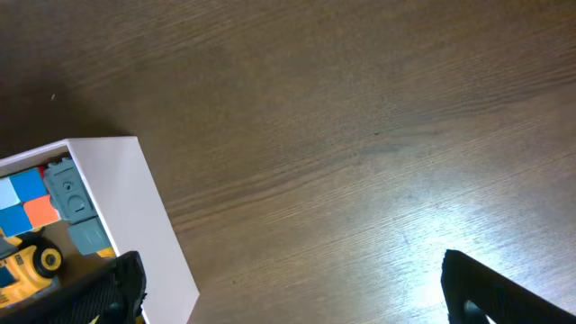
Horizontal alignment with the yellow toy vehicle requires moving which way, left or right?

I'm going with left.

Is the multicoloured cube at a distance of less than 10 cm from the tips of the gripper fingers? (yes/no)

No.

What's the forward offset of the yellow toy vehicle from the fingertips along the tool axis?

Still 13.4 cm.

